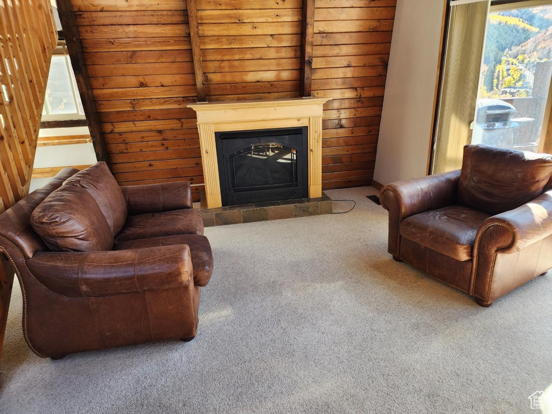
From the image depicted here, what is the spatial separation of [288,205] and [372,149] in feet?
5.04

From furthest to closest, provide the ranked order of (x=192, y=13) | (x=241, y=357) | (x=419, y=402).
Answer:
(x=192, y=13) > (x=241, y=357) > (x=419, y=402)

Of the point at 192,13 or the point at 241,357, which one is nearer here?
the point at 241,357

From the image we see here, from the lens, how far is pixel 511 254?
217cm

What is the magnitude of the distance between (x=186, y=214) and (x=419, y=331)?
1.78 meters

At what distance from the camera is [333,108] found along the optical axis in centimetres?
418

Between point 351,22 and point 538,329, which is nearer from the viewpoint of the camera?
point 538,329

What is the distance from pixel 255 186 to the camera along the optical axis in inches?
153

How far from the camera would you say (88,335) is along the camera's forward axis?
1866mm

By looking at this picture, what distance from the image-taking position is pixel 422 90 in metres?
3.59

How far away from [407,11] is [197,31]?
7.01 ft

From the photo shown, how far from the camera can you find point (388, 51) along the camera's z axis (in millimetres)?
4016

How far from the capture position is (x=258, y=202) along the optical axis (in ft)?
12.7

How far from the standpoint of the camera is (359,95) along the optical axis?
13.8 feet

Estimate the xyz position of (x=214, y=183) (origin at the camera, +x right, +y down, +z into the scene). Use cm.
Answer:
(-64, -25, 374)

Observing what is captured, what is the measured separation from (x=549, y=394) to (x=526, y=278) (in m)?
0.93

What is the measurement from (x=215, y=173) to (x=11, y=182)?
184 cm

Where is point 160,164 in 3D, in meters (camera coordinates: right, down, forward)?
(-1.33, -0.49, 4.10)

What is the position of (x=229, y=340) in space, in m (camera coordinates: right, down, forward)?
(-0.27, 0.77, 2.04)

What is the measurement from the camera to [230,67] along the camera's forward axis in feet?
12.1

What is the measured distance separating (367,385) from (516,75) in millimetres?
2741

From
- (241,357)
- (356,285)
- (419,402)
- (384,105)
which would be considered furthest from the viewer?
(384,105)

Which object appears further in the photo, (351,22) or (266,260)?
(351,22)
